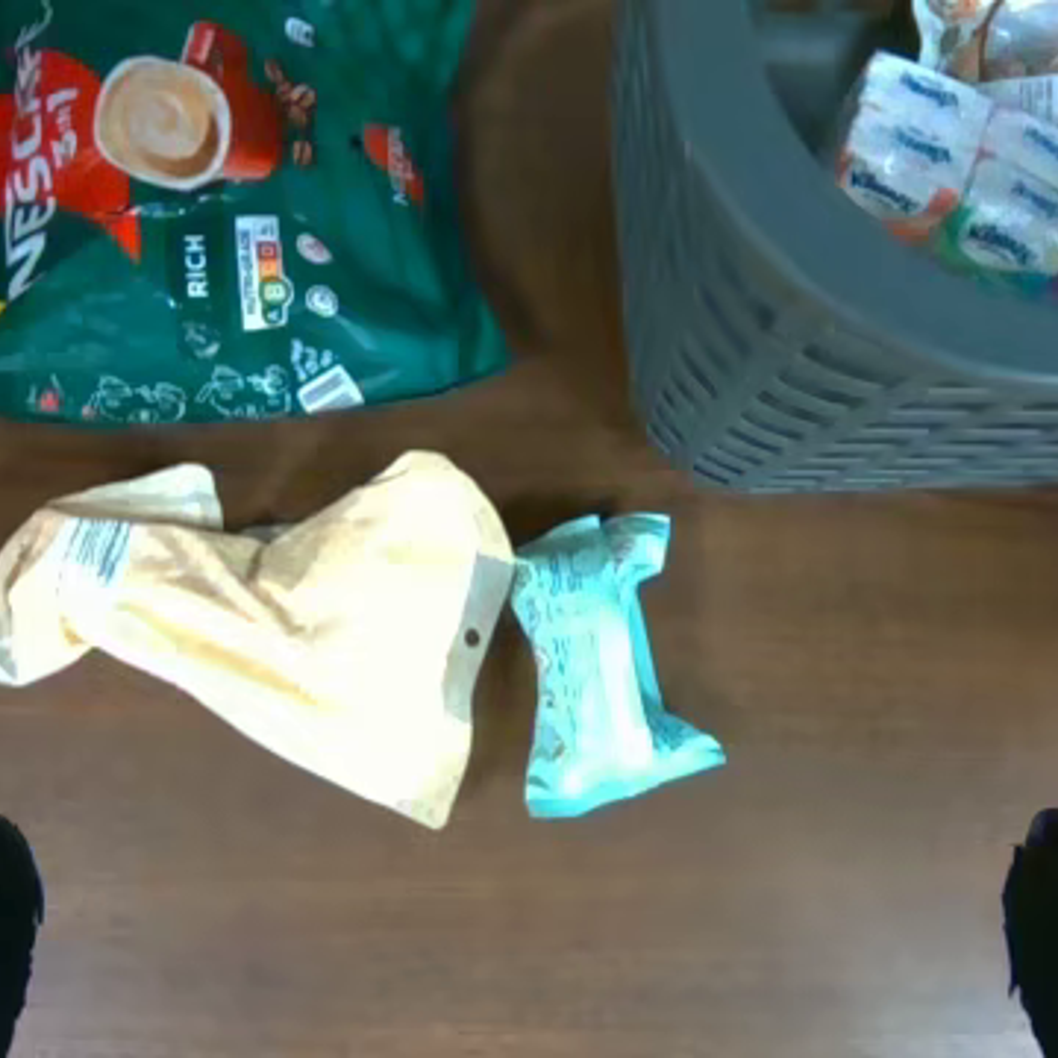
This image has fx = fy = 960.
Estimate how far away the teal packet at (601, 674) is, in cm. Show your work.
Physical size ≈ 11.5 cm
Edges: (567, 523), (630, 798)
Size in pixels = √((630 − 567)² + (798 − 523)²) = 282 px
Distance from the camera = focal length × physical size / size in pixels = 960 × 11.5 / 282 = 39.1 cm
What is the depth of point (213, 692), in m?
0.388
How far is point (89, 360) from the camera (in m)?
0.364
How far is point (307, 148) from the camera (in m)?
0.388
